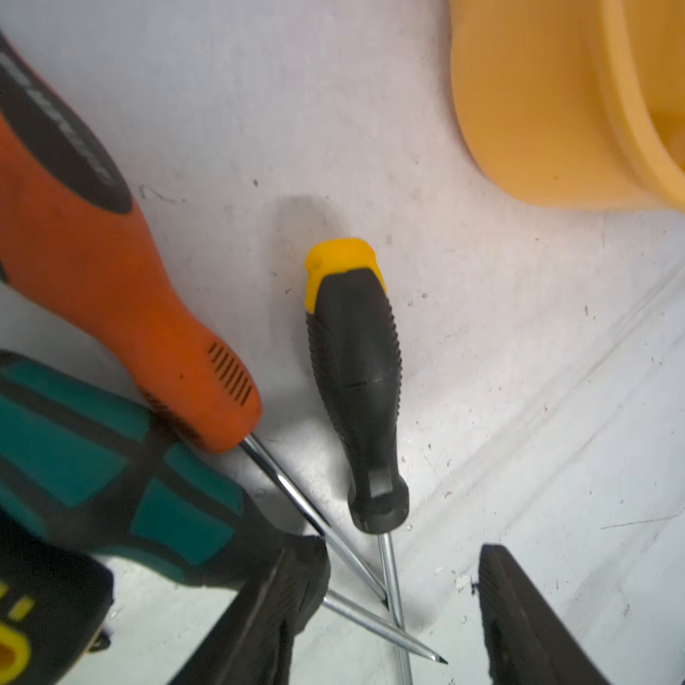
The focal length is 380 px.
1. What tool-frame translation puts the tip on the storage box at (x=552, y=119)?
1. left by 4.6 cm, down by 9.1 cm and forward by 4.9 cm 2. right by 4.6 cm, down by 9.1 cm and forward by 4.9 cm 3. right by 4.6 cm, up by 9.1 cm and forward by 4.9 cm 4. left by 4.6 cm, up by 9.1 cm and forward by 4.9 cm
3.
2. How deep is the black-and-yellow screwdriver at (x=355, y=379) relative to the fingertips, in the gripper's pointing direction?
2.5 cm
3. What's the lateral misalignment of the black-and-yellow screwdriver relative to the jaws?
Left by 0.4 cm
